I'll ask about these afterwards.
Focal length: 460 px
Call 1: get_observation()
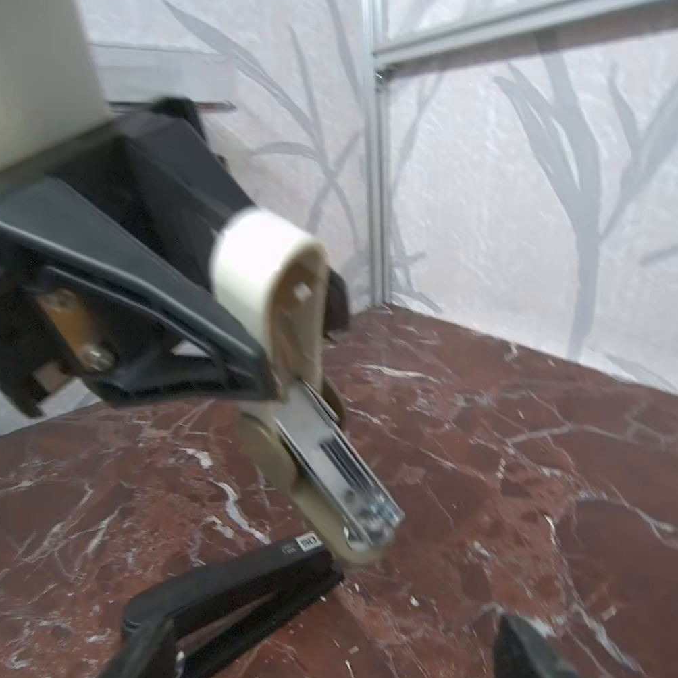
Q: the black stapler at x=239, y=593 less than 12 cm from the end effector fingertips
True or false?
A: false
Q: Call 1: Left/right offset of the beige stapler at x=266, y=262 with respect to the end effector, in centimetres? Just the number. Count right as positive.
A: -1.2
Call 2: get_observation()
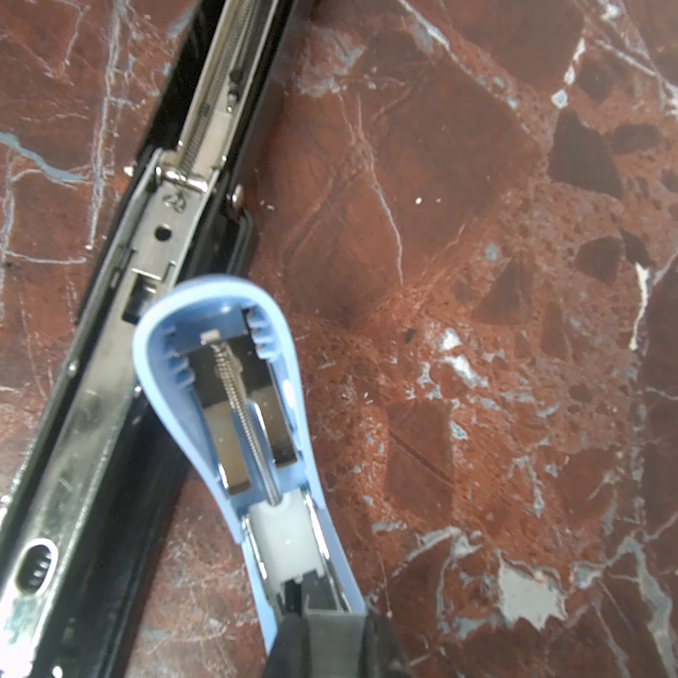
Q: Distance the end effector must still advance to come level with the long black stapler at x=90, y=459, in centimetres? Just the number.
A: 1.8
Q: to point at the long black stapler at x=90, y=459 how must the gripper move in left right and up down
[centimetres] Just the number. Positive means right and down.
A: (-4.9, -2.9)
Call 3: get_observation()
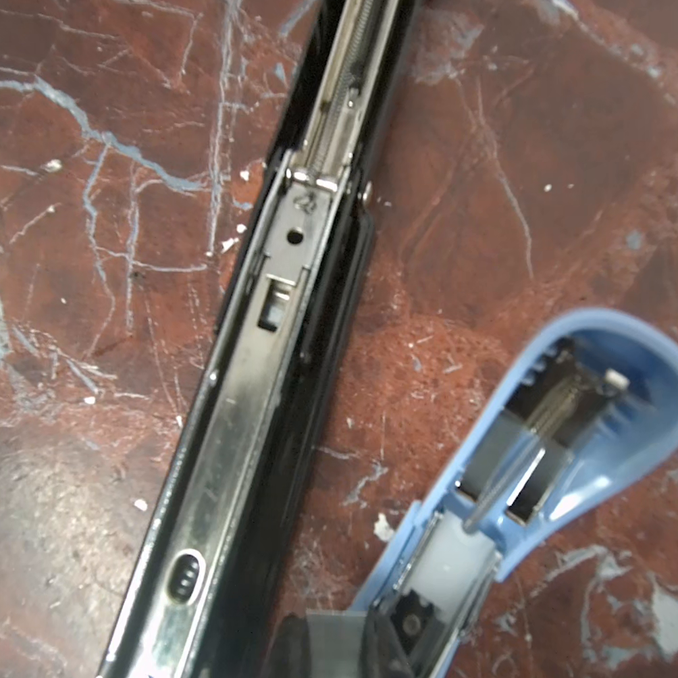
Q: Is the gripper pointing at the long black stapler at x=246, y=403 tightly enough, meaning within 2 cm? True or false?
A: false
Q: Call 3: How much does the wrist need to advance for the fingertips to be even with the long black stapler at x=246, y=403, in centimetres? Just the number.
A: 2.4
